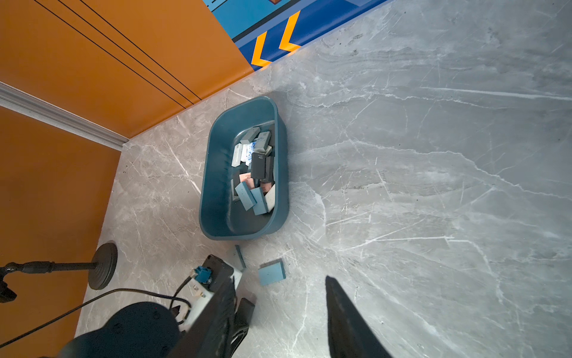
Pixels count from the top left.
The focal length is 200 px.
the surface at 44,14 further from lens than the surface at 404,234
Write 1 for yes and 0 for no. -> 1
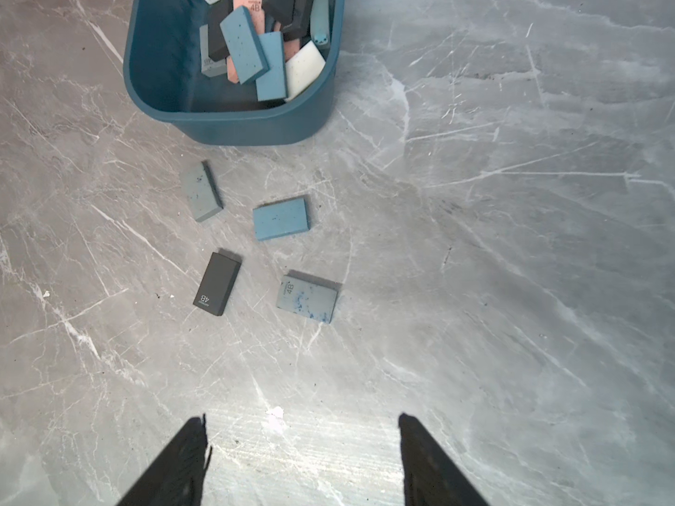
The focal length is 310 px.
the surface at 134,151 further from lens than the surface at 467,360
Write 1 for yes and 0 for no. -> 1
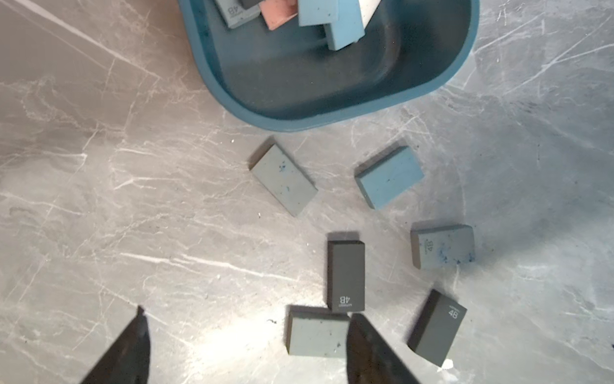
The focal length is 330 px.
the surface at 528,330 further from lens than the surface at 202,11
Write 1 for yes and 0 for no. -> 1
